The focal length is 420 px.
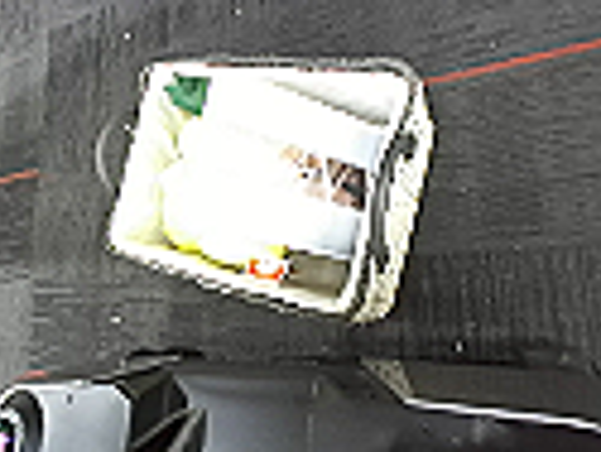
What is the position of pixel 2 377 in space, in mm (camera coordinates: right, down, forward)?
(-650, 331, 860)

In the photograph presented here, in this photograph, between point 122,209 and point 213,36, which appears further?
point 213,36

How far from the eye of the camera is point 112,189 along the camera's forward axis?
0.823m

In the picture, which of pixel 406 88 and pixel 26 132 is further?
pixel 26 132

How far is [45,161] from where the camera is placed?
92.4 cm

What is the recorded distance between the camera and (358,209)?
53.4 centimetres

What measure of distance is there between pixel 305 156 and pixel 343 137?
2.34 inches

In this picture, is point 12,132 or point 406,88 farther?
point 12,132

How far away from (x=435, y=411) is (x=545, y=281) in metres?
0.298

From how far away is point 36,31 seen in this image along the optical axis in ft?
3.324

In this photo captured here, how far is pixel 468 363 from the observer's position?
542 millimetres

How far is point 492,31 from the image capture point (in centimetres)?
59.6

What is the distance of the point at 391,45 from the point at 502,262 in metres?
0.353

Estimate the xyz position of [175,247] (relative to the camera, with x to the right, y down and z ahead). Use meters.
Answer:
(-0.197, 0.034, 0.647)

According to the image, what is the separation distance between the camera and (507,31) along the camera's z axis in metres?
0.589

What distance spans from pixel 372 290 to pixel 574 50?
40.1 centimetres

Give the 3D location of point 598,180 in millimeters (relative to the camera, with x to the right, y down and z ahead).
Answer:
(349, -54, 520)

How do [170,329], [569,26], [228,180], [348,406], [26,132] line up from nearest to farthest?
[348,406], [228,180], [569,26], [170,329], [26,132]

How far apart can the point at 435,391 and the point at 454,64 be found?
0.461m

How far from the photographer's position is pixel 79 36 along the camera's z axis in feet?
3.089

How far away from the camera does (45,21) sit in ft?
3.283

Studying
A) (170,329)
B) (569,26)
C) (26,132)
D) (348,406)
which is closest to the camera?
(348,406)

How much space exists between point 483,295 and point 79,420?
495 millimetres
